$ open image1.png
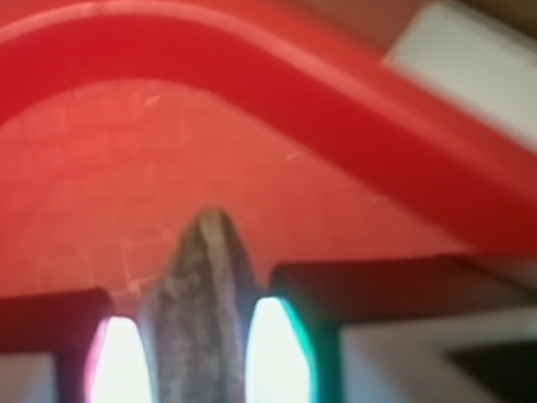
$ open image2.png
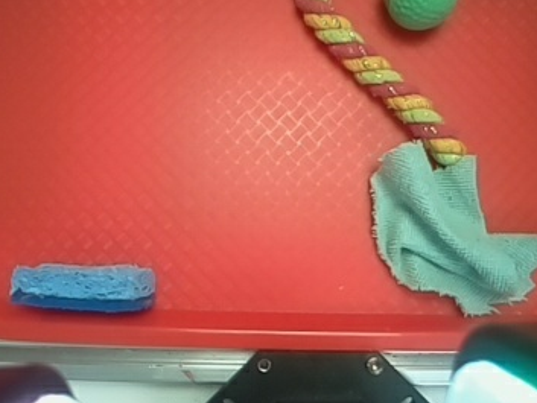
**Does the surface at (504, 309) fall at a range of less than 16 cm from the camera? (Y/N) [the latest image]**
N

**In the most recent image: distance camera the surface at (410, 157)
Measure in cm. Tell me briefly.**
That's 26.7 cm.

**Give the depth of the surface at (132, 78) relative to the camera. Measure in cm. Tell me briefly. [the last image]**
30.0 cm from the camera.

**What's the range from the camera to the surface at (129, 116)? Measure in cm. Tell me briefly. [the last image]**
29.8 cm, roughly.

